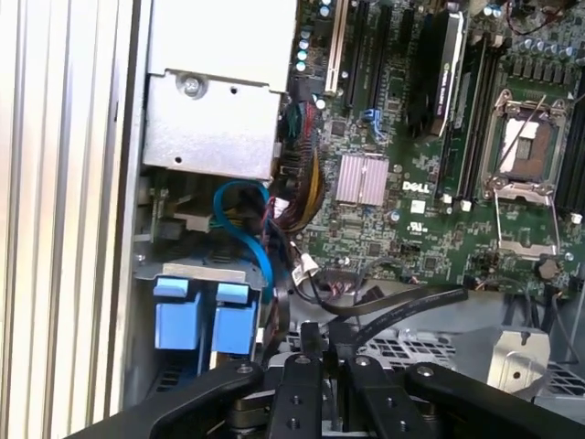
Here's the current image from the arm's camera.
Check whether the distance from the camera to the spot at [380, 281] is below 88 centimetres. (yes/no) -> yes
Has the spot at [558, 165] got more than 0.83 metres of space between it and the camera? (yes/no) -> no
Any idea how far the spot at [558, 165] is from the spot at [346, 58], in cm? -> Best guess: 23.2 centimetres.
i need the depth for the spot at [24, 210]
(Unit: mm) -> 325 millimetres.
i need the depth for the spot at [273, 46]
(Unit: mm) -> Close to 171 millimetres.
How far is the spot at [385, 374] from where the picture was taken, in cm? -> 10.5 centimetres, roughly.
